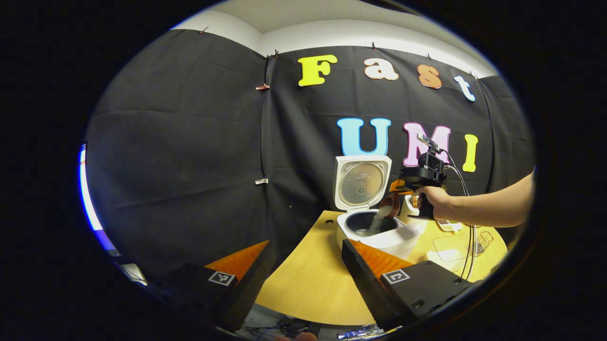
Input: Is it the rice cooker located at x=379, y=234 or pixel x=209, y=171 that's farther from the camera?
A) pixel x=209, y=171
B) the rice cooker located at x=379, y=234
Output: A
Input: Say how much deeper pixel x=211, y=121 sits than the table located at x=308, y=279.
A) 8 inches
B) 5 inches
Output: A
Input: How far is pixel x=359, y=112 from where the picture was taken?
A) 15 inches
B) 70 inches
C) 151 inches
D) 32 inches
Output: D
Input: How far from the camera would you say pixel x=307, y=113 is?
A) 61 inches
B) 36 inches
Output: B
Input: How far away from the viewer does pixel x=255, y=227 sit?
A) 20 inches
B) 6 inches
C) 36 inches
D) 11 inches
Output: C
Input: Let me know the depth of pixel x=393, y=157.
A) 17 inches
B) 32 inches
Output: B
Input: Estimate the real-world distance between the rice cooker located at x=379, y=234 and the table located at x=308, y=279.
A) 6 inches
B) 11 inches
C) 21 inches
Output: B
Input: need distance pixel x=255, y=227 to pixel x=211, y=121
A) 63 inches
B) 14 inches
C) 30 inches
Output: C
